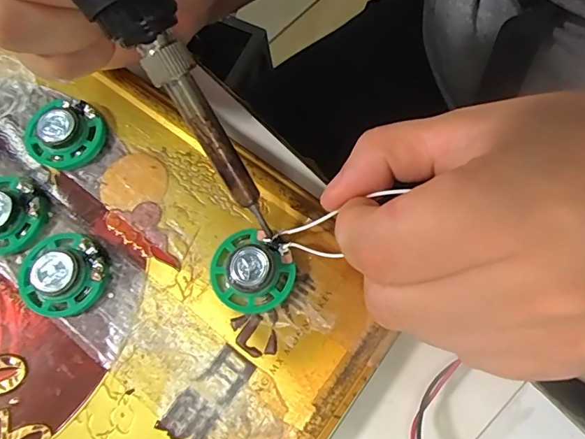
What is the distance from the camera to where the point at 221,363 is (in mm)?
142

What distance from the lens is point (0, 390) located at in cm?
14.6

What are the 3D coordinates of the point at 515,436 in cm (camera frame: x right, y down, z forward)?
(7.4, 7.2, 14.2)

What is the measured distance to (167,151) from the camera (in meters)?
0.167

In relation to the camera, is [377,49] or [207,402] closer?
[207,402]

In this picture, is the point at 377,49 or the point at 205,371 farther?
the point at 377,49

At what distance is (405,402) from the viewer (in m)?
0.147

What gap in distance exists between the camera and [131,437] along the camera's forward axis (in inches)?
5.49

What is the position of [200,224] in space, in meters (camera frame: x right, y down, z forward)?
(-0.032, 0.002, 0.157)

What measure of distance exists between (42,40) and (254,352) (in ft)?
0.356

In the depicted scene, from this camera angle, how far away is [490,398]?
14.6 centimetres

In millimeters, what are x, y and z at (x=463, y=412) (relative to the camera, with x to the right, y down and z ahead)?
(57, 65, 146)

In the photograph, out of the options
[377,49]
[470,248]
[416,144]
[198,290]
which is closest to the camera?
[470,248]

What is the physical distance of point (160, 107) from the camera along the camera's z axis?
172mm

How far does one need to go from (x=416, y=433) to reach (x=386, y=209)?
8.0cm

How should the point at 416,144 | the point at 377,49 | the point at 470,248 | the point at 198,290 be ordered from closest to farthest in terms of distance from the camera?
the point at 470,248 < the point at 416,144 < the point at 198,290 < the point at 377,49

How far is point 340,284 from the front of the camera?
5.78 inches

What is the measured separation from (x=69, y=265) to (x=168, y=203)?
0.123ft

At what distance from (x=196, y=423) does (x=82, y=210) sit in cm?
8.3

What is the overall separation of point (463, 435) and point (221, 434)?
0.079 meters

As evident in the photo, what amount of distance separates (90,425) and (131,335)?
0.029m

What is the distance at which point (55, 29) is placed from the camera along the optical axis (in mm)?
123
